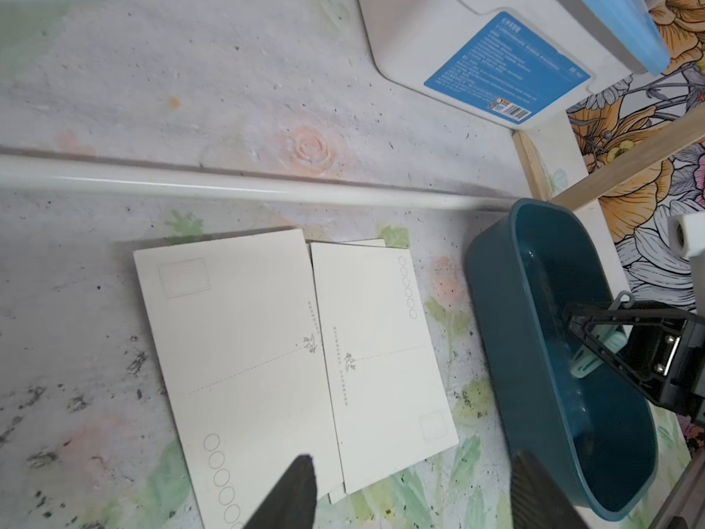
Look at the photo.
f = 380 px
What's the distance to the surface at (417, 395) from the camera position in centimetres? 27.4 centimetres.
Give the range difference of the surface at (624, 205) relative to the surface at (296, 348). [centimetres] 42.0 centimetres.
Identify whichever of the surface at (530, 427) and the surface at (155, 287) lies farther from the camera. The surface at (530, 427).
Tell me the distance from the viewpoint to the surface at (368, 447). [centimetres] 24.2 centimetres.
